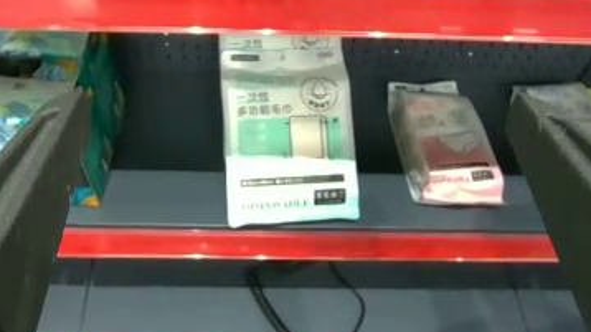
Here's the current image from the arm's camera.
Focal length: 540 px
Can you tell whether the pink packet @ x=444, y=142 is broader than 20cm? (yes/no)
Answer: No.
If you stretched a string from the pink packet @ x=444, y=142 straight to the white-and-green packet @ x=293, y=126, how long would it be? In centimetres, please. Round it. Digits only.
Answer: 23
